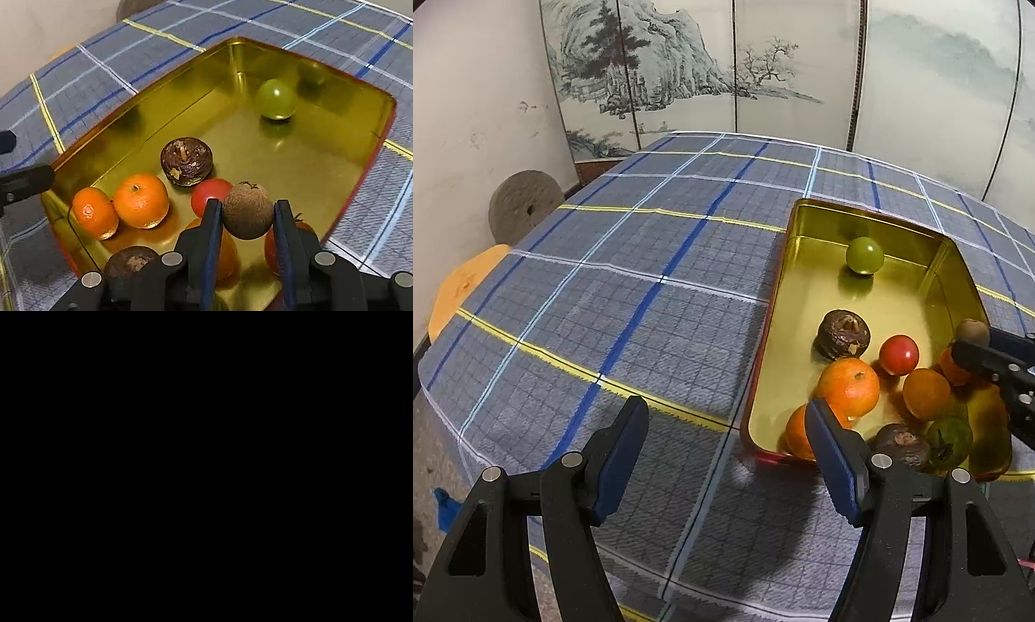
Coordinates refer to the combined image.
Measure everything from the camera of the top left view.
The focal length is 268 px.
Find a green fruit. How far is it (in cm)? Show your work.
Pixel: (276, 100)
Edge pixels: (276, 79), (276, 121)
Size in pixels = 121 − 79 = 42 px
Real size ≈ 3.7 cm
Distance = focal length × real size ÷ size in pixels = 268 × 3.7 ÷ 42 = 23.6 cm
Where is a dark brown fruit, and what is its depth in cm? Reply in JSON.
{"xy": [185, 161], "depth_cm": 19.1}
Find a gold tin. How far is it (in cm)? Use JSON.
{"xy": [144, 121], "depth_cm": 22.5}
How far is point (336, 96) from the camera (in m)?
0.227
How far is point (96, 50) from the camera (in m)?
0.393
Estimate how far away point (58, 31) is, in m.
1.193
